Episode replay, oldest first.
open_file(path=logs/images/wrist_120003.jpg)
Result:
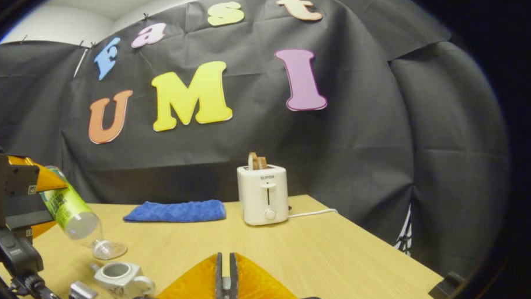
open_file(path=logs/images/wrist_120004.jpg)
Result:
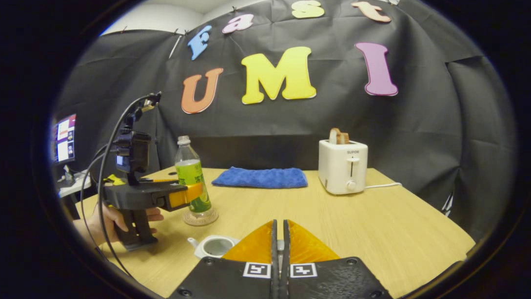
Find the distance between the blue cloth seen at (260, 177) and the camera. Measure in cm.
57.1
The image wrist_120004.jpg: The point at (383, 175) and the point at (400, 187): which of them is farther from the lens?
point at (383, 175)
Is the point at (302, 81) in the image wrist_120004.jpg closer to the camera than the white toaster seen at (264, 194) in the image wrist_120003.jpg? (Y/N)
N.
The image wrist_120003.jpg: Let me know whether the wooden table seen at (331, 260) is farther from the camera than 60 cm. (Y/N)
N.
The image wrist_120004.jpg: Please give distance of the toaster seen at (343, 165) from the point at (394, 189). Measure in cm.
21.6
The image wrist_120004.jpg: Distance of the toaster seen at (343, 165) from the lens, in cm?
38.3
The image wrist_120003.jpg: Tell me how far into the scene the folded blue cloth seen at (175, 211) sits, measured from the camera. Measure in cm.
53.0
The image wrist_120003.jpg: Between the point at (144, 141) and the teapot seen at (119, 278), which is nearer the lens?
teapot seen at (119, 278)
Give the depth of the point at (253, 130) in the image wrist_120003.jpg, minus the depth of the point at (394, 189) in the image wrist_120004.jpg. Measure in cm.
33.6
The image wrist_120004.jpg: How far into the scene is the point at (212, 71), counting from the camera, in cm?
78.3
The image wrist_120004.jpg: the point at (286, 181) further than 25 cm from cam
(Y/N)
Y.
